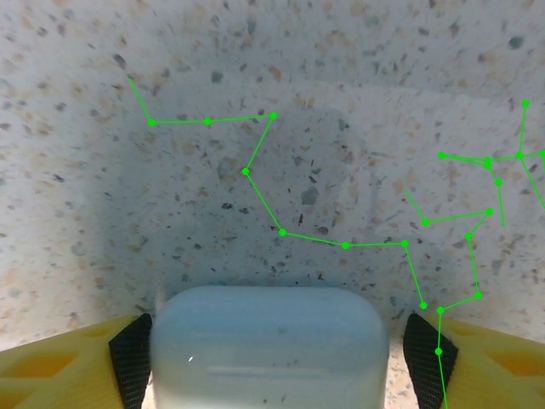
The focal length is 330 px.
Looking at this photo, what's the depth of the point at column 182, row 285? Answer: Roughly 9.5 cm.
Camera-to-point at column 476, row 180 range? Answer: Roughly 8.7 cm.
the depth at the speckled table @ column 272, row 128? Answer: Roughly 8.7 cm.
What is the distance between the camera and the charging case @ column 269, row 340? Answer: Roughly 7.3 cm.
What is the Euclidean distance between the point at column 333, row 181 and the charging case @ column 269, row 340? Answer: Roughly 4.2 cm.
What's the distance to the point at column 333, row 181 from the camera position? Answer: Roughly 8.8 cm.
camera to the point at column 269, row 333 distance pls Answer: Roughly 7.4 cm.
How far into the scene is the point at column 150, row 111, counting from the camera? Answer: Roughly 8.7 cm.
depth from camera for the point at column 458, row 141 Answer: Roughly 8.5 cm.
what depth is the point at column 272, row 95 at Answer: Roughly 8.5 cm.
